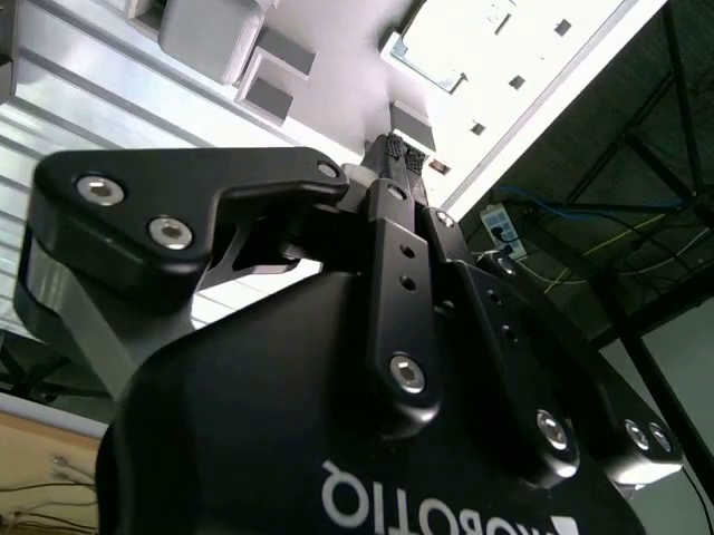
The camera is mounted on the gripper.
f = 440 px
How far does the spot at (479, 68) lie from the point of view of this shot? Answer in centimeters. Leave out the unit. 28.8
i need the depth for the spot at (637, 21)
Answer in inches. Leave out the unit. 10.6
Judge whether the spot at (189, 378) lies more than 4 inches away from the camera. Nope.
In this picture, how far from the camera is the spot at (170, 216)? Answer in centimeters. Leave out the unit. 7.7
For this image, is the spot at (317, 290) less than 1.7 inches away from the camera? Nope.
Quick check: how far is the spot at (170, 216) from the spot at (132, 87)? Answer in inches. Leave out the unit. 10.3
